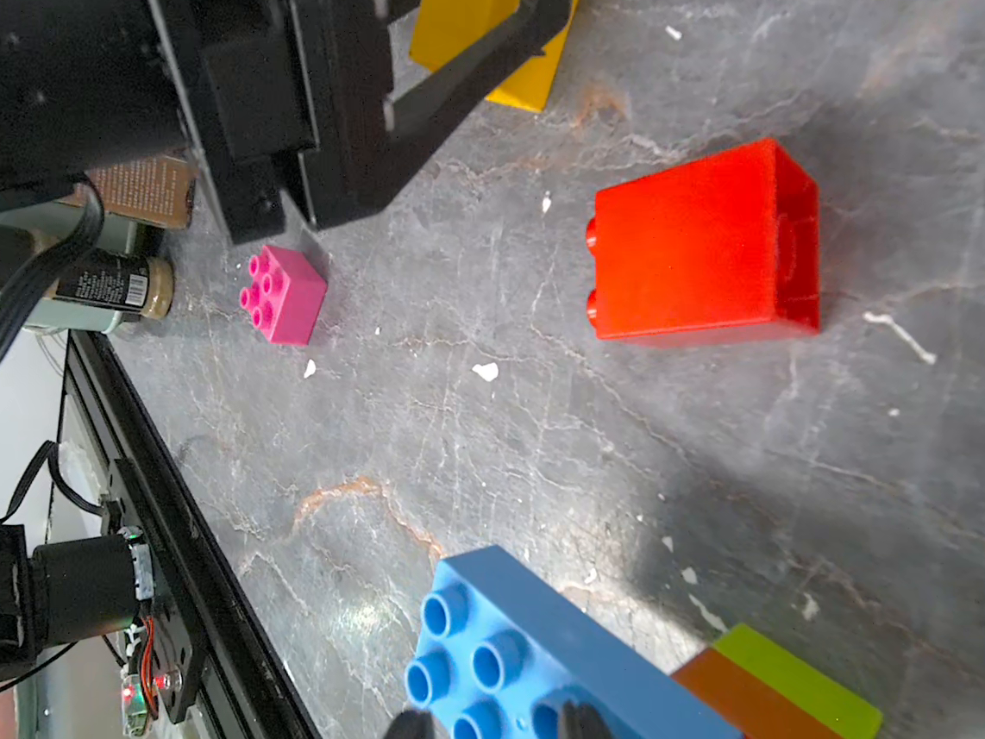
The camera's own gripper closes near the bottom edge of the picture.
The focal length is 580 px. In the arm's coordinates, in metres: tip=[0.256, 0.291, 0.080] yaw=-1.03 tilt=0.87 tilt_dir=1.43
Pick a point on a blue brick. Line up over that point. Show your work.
Blue brick: pixel (616, 688)
Going straight down, the gripper lands at: (545, 709)
Gap right in the image ≈ 0.012 m
Gap up in the image ≈ 0.004 m
Image right, in the arm's axes = (cos(yaw), sin(yaw)) = (cos(-1.03), sin(-1.03)) = (0.515, -0.857)
Image up, in the arm's axes = (-sin(yaw), cos(yaw)) = (0.857, 0.515)
Move = gap right · image right + gap up · image up = 0.012 · (0.515, -0.857) + 0.004 · (0.857, 0.515) = (0.010, -0.008) m
Target = tip + move = (0.256, 0.291) + (0.010, -0.008) = (0.266, 0.283) m
Length of the move = √(0.010² + (-0.008)²) = 0.013 m
Lined up before the move (within 0.02 m)? 0.013 < 0.02, so yes
